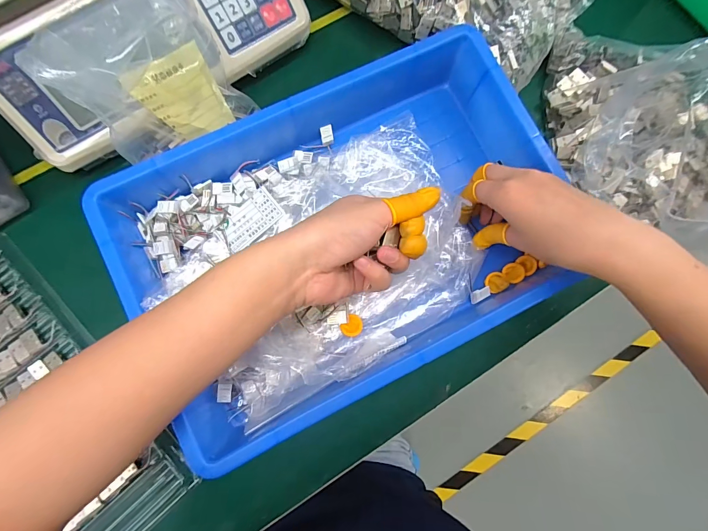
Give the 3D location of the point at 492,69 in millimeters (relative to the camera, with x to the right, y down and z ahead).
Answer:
(121, -172, 302)

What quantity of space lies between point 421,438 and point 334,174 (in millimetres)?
962

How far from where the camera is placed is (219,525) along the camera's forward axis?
29.5cm

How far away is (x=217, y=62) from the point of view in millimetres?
296

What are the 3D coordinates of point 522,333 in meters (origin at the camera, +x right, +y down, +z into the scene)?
(0.162, 0.065, 0.332)

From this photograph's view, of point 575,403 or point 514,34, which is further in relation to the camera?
point 575,403

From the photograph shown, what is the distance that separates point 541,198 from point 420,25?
21.9cm

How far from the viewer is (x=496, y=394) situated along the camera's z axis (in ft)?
3.53

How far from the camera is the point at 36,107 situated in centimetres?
28.5

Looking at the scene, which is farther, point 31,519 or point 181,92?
point 181,92

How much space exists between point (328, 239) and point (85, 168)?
0.877ft

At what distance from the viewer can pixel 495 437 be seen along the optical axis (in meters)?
1.04

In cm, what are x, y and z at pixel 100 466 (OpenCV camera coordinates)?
(-13.4, 10.6, 18.2)

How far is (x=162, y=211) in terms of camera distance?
12.38 inches

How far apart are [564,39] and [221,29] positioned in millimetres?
341

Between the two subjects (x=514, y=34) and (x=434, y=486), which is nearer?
(x=514, y=34)

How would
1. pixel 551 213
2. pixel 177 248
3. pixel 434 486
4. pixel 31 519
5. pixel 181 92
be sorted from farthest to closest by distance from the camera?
pixel 434 486 → pixel 177 248 → pixel 181 92 → pixel 551 213 → pixel 31 519

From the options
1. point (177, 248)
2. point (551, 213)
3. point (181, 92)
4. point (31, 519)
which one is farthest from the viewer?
point (177, 248)

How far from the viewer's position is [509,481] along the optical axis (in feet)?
3.28

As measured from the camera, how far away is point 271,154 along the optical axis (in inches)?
13.27

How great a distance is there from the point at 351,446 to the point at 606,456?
97.3 cm

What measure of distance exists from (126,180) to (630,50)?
1.610 ft

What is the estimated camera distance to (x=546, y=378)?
108.5 cm
